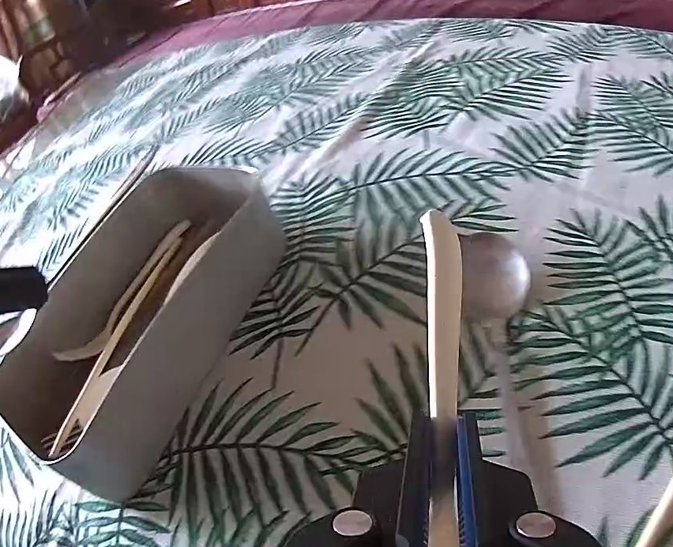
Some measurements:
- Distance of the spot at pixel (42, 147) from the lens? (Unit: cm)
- 73.4 cm
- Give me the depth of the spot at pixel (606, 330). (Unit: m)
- 0.208 m
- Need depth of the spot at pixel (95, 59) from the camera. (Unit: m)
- 1.620 m
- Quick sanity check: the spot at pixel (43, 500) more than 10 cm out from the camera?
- yes
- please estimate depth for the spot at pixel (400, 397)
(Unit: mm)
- 221 mm
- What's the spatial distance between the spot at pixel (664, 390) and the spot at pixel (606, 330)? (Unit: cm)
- 4.3 cm
